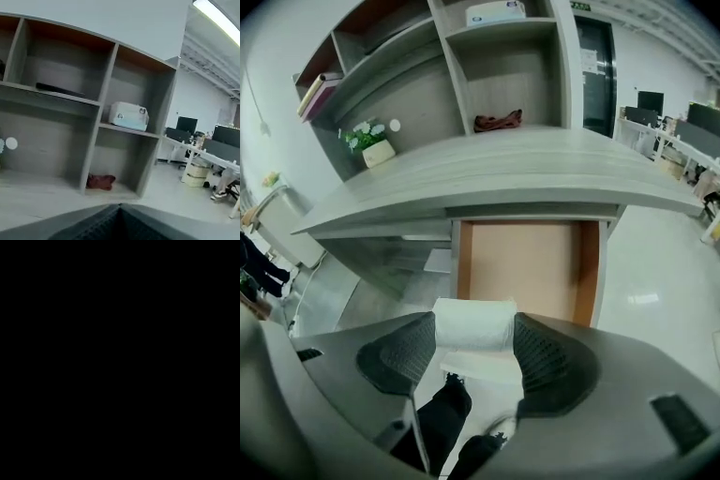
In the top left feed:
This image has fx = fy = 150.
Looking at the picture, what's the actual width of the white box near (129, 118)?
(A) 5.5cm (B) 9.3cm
B
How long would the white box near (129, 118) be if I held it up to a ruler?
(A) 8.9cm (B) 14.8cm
B
